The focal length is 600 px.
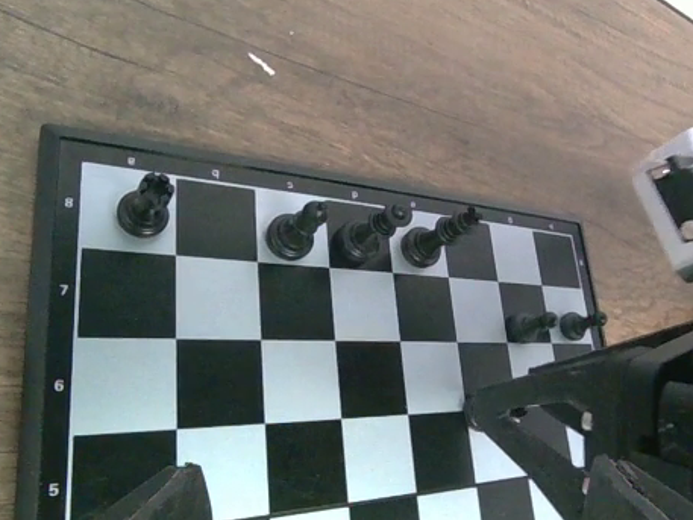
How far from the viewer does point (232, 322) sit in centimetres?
22.8

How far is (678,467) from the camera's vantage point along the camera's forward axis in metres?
0.138

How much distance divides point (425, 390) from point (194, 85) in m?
0.170

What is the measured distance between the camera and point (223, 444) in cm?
21.1

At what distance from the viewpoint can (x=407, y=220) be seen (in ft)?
0.768

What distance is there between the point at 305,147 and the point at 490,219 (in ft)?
0.336

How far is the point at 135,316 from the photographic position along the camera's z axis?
21.3 cm

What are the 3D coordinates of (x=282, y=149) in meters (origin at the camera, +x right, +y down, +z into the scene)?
(-0.029, -0.052, 0.284)

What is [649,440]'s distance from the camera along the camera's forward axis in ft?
0.497

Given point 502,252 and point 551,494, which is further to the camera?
point 502,252

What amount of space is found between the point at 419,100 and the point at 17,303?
0.225 m

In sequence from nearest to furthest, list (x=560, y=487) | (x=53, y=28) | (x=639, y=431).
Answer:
(x=639, y=431) → (x=560, y=487) → (x=53, y=28)

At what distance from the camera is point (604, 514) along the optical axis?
0.083 m

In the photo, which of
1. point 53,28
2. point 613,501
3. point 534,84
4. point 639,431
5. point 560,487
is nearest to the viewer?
point 613,501

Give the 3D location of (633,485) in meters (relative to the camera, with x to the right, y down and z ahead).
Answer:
(0.039, 0.031, 0.076)

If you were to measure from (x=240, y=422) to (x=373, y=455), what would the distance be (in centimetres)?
5.6

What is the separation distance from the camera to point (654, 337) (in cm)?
20.5

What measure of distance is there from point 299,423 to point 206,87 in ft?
0.509

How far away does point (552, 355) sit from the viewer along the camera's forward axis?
300 millimetres

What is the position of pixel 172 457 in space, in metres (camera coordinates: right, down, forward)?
(-0.059, 0.067, 0.203)

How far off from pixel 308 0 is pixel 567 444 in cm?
26.7

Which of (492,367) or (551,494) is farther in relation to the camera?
(492,367)
